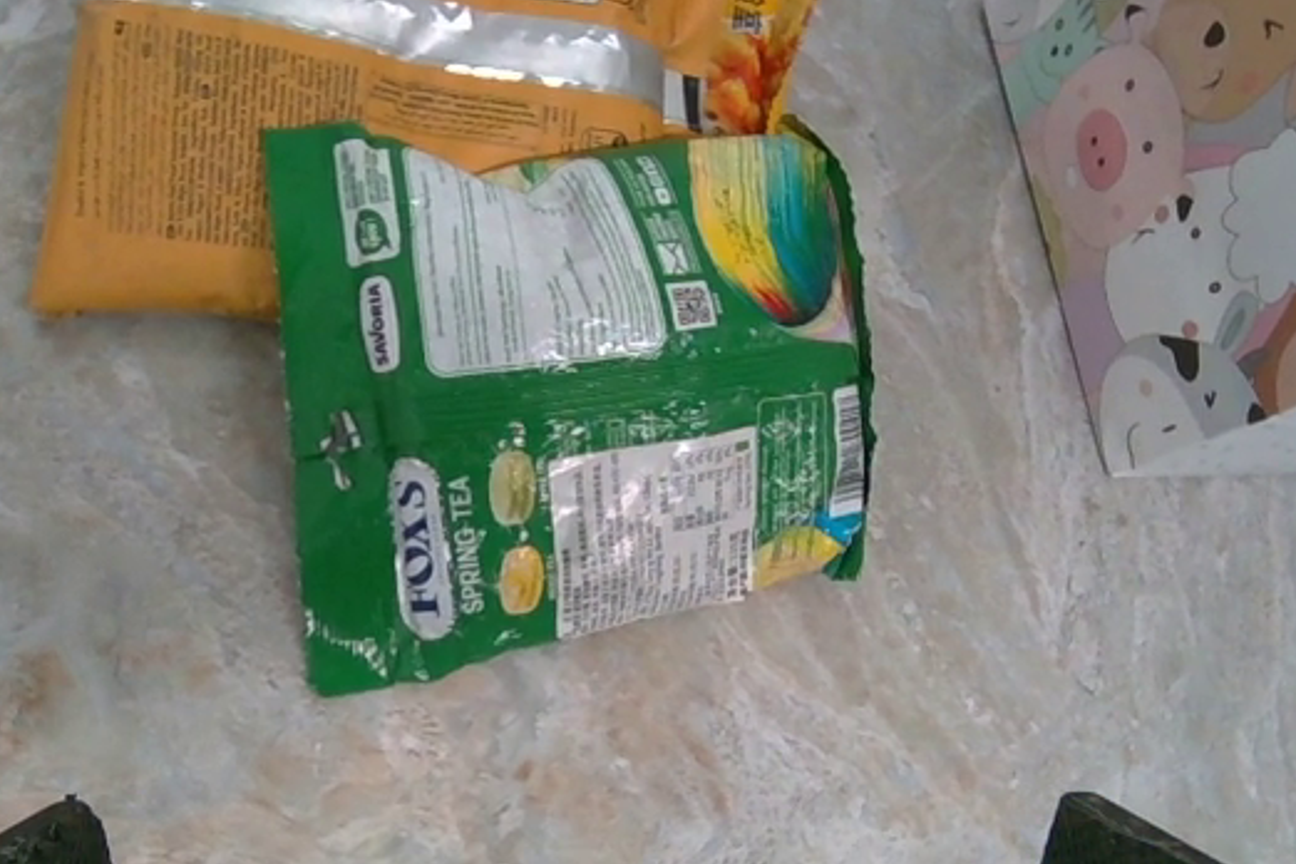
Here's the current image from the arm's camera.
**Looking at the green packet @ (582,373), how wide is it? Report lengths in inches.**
6.1 in.

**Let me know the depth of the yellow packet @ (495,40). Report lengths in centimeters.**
25.1 cm.

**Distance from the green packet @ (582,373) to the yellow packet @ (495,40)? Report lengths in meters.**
0.095 m.

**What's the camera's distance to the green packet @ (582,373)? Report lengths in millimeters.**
231 mm.

